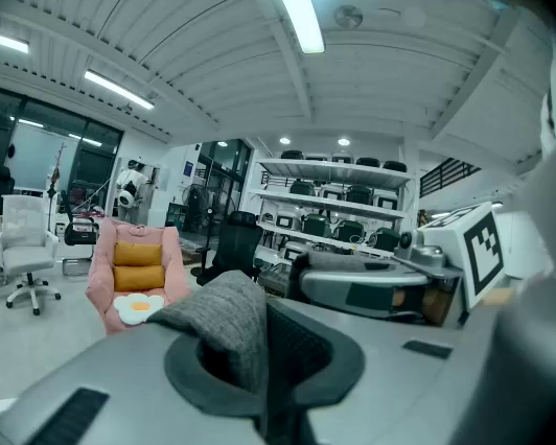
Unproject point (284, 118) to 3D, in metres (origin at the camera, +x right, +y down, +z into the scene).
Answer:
(0.152, -1.782, 2.423)

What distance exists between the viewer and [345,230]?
1773 mm

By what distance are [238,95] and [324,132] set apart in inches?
58.34

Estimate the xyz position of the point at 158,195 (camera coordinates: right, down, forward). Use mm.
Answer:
(-3002, -676, 3288)

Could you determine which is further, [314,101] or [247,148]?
[247,148]

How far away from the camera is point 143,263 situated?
912 millimetres

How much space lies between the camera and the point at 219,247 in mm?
1764

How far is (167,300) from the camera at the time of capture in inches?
33.51

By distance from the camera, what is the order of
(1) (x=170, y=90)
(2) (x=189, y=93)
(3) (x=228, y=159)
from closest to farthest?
(1) (x=170, y=90)
(2) (x=189, y=93)
(3) (x=228, y=159)

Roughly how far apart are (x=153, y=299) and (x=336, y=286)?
1.183m

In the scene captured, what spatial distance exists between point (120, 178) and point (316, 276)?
3631mm

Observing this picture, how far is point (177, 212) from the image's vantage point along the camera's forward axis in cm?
431.2

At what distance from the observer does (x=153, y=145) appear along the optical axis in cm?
320.6

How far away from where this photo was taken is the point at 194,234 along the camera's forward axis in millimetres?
4409

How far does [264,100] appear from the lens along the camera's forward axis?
2.116m

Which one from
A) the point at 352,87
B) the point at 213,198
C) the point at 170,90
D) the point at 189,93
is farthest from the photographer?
the point at 213,198

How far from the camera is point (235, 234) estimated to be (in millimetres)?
1804

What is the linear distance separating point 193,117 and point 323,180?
259.1 cm

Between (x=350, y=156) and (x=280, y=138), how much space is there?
5745mm

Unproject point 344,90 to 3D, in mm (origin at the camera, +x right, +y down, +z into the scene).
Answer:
(900, -1681, 1620)

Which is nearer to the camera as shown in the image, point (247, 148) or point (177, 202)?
point (177, 202)

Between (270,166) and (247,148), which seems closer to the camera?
(270,166)

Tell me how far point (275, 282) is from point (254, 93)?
8.441 feet
